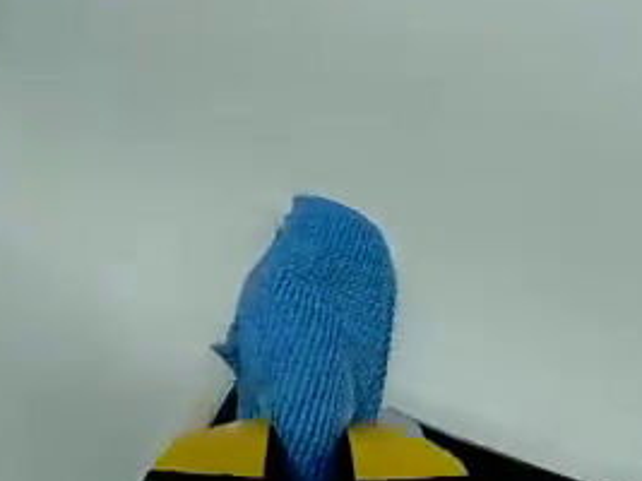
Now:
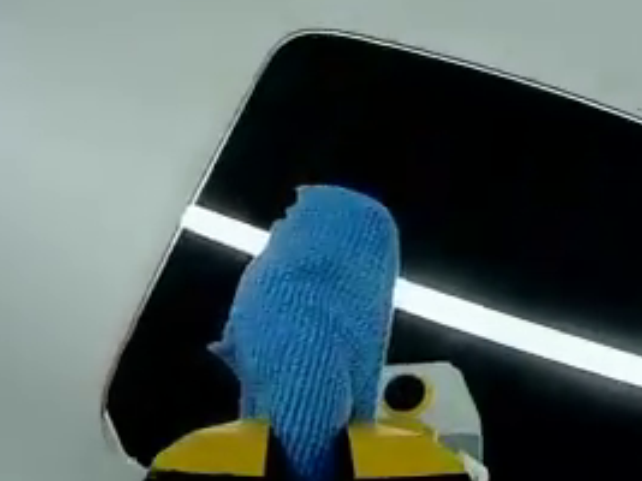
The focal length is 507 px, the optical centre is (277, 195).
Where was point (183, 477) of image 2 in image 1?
on the gripper
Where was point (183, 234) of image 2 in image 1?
out of view
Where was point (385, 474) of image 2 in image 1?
on the gripper
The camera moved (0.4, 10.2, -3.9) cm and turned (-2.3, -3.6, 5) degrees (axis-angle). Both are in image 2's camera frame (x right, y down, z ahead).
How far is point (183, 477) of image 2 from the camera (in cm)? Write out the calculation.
In image 1: it moves with the camera, so can't triangulate
Depth by eye ≈ 7.5 cm
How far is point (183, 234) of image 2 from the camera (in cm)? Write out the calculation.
In image 1: out of view, so can't triangulate
Depth by eye ≈ 16.1 cm
